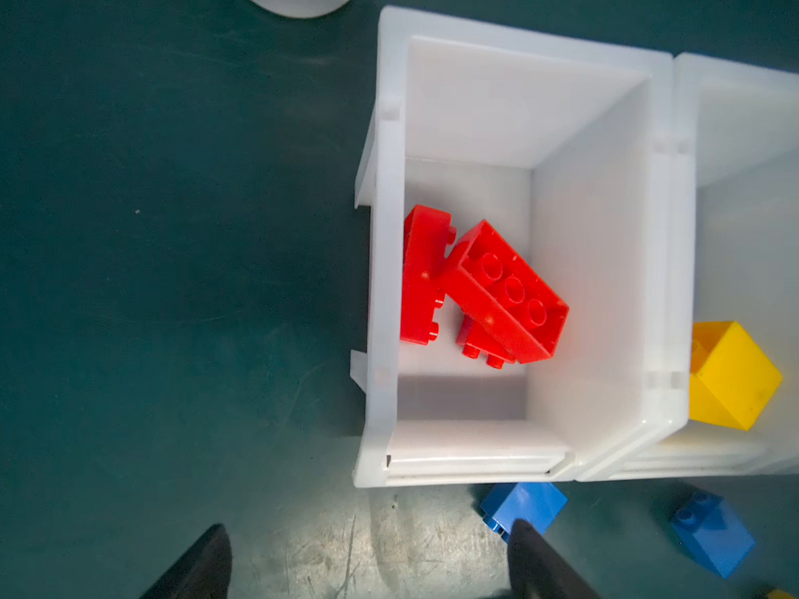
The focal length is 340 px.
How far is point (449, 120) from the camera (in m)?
0.170
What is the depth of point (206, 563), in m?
0.078
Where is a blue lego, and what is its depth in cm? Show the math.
Pixel: (707, 524)
Endpoints: (691, 555), (733, 512)
Size in pixels = √((733 − 691)² + (555 − 512)²) = 60 px
Real size ≈ 3.7 cm
Distance from the camera = focal length × real size / size in pixels = 340 × 3.7 / 60 = 21.0 cm
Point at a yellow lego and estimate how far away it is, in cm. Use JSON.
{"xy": [734, 383], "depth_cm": 16.0}
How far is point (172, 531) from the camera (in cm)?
18.8
